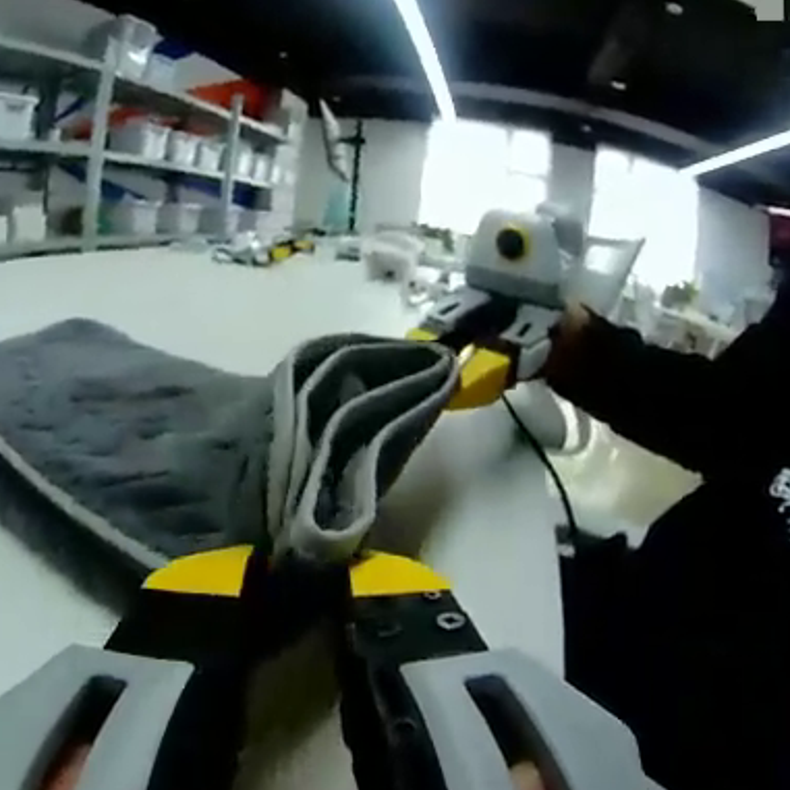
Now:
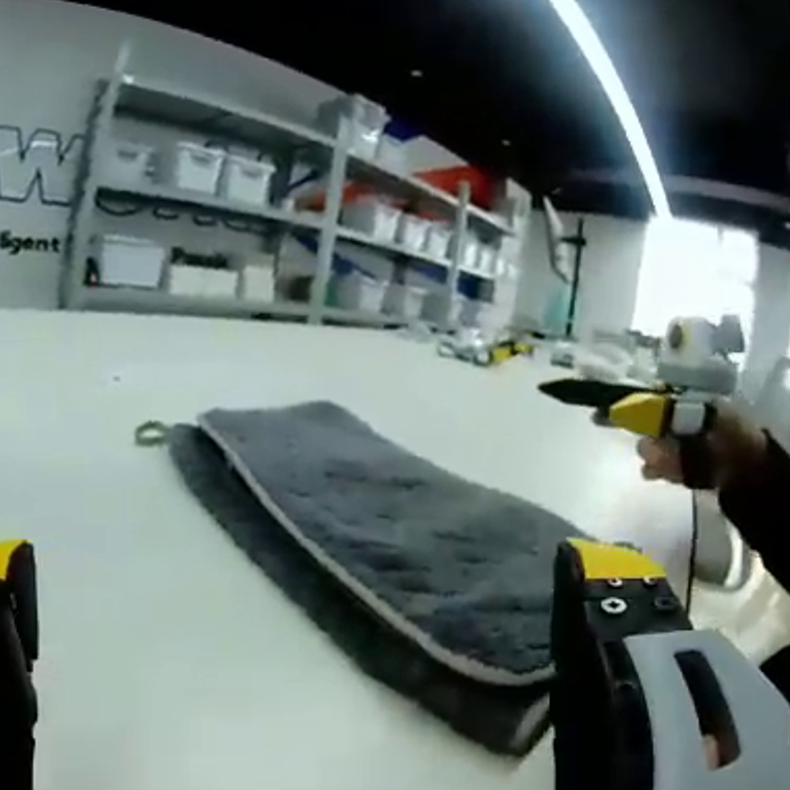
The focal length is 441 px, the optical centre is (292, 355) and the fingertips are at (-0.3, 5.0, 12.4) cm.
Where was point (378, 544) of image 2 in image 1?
[141, 475]
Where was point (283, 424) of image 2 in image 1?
[23, 352]
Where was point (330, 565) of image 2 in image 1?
[81, 515]
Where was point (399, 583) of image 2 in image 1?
[174, 525]
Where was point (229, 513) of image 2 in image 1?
out of view
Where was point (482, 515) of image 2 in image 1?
[261, 411]
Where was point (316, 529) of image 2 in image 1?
[61, 471]
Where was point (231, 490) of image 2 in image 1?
out of view
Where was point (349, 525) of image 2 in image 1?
[102, 457]
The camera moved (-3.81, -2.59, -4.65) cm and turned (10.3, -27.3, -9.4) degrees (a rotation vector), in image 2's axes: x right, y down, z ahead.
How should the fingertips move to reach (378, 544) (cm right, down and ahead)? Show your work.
In image 1: (141, 475)
Lens distortion: too large to triangulate
Estimated depth: about 21.4 cm
Right of the camera: about 4.5 cm
Down from the camera: about 10.0 cm
Offset = (right, down, depth) - fingertips = (4.5, 10.0, 21.4) - (-0.3, 5.0, 12.4) = (4.8, 5.0, 9.0) cm
Between the fingers? no
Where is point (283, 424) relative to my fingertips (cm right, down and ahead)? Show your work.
In image 1: (23, 352)
Lens distortion: too large to triangulate
Estimated depth: about 38.1 cm
Right of the camera = (x - centre x) * depth / focal length = (283 - 292) * 38.1 / 441 = -0.8 cm
Down from the camera = (y - centre y) * depth / focal length = (424 - 355) * 38.1 / 441 = 6.0 cm
Offset = (right, down, depth) - fingertips = (-0.8, 6.0, 38.1) - (-0.3, 5.0, 12.4) = (-0.5, 1.0, 25.7) cm
Between the fingers? no
